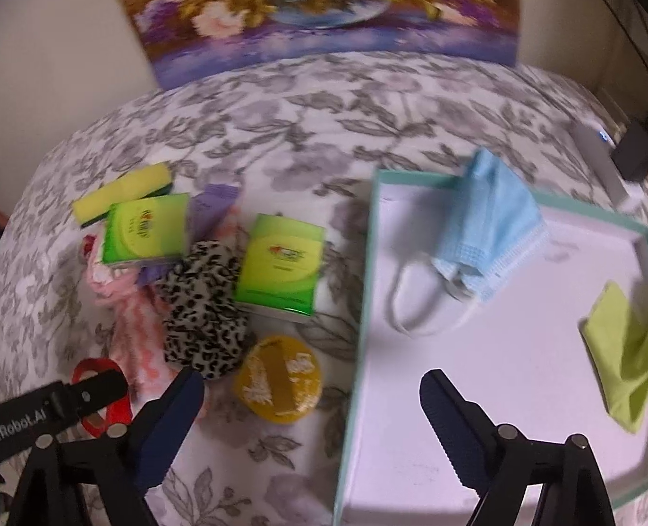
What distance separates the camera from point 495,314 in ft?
0.532

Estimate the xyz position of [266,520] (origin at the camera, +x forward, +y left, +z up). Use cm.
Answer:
(12.5, 3.4, -15.9)

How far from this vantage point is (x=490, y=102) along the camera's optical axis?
256mm

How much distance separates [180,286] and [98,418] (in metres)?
0.108

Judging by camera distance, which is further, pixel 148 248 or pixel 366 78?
pixel 366 78

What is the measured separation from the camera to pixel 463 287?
0.162 m

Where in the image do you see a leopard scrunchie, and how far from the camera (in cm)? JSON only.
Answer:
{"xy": [203, 315], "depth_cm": 15.3}

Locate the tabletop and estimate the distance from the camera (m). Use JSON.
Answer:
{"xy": [285, 112], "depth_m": 0.276}

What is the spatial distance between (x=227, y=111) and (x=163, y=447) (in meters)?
0.350

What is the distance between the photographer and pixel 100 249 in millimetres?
177

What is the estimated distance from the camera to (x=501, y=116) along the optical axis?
9.62 inches

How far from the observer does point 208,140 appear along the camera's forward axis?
28.6 centimetres

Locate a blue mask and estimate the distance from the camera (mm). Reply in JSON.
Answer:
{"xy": [489, 230], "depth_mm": 136}

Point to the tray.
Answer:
[354,381]

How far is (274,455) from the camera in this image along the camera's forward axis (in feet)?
0.479

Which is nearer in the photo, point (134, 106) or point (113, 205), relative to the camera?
point (113, 205)

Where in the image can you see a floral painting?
(319, 8)

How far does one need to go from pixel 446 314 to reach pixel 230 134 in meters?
0.273

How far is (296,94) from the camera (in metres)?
0.300

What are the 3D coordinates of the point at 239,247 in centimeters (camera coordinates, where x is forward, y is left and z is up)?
(21.3, 6.4, 1.2)

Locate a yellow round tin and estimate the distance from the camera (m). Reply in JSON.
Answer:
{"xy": [278, 379], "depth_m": 0.151}

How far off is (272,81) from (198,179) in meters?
0.181

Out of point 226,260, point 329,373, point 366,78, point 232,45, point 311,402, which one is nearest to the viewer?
point 311,402
